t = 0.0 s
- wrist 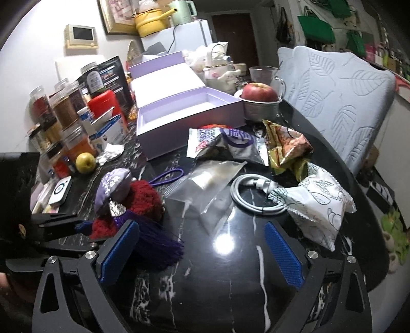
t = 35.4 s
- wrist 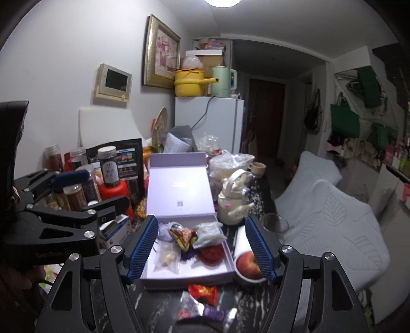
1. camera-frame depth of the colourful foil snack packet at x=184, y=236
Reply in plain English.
Around 0.396 m.
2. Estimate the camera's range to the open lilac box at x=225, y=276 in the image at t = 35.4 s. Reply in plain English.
Maybe 0.312 m.
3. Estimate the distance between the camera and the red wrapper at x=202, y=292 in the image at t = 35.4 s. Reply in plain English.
Its depth is about 0.275 m.
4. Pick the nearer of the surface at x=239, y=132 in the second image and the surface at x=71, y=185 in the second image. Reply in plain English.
I'd say the surface at x=71, y=185 in the second image.
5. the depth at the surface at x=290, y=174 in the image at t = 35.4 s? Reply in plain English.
2.269 m or so.
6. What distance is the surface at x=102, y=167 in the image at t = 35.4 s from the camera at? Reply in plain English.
The camera is 0.402 m from the surface at x=102, y=167 in the image at t = 35.4 s.
